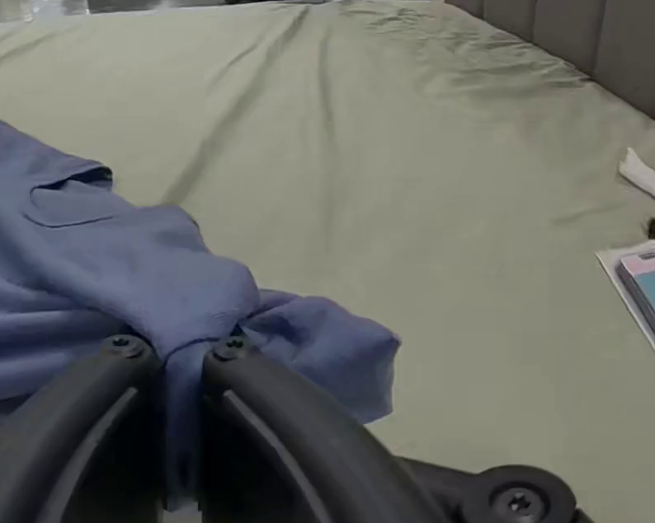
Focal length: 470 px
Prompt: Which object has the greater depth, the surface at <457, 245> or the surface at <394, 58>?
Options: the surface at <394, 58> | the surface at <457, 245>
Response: the surface at <394, 58>

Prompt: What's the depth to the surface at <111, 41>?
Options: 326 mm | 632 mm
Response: 632 mm

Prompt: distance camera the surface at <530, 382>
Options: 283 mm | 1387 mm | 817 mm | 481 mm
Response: 283 mm

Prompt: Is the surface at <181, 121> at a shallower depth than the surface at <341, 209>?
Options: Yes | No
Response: No

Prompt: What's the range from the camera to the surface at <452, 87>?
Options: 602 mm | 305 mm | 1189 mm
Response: 602 mm

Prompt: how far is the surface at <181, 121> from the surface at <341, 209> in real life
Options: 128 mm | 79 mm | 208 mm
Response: 208 mm

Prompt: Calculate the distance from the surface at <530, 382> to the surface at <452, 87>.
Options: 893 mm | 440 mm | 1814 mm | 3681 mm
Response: 440 mm

